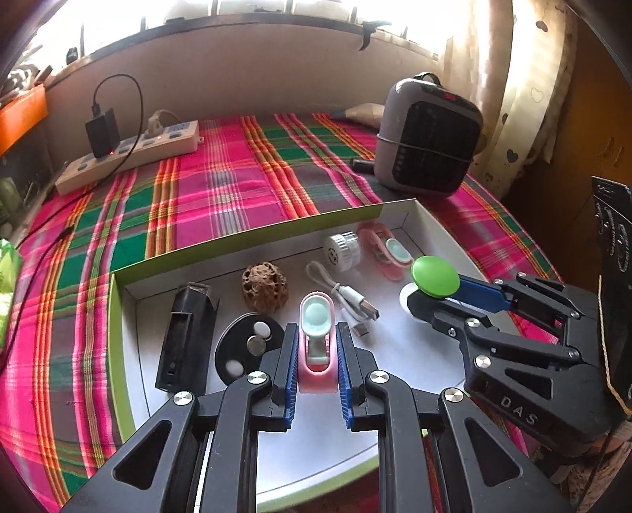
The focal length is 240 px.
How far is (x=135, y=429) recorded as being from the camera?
0.075 metres

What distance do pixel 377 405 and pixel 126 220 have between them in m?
0.259

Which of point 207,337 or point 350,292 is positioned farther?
point 350,292

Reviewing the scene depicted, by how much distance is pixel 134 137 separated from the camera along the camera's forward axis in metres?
0.264

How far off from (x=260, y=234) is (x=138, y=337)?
110mm

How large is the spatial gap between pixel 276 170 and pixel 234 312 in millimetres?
177

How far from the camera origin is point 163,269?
0.135 m

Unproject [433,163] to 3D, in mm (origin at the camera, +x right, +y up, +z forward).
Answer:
(127, 113, 223)

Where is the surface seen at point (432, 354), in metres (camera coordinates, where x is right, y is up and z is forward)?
(0.081, -0.060, 0.148)

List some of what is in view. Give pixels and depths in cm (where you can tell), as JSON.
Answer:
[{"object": "power strip", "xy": [133, 159], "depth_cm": 24.0}, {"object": "black case", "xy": [188, 335], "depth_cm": 11.3}, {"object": "USB cable", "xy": [347, 295]}, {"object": "white cap", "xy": [343, 252], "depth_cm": 16.0}, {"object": "heater", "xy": [428, 137], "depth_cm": 20.2}, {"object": "walnut", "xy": [264, 291], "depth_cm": 13.5}]

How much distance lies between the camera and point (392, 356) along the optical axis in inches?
5.68

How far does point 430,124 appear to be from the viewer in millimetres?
192

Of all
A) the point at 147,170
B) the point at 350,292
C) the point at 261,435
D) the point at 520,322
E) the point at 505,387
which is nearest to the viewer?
the point at 505,387

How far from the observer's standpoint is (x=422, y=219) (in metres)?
0.194

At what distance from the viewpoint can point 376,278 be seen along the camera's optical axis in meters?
0.181

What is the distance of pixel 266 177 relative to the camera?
249 millimetres

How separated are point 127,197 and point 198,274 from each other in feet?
0.562

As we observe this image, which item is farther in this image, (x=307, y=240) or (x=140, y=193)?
(x=140, y=193)
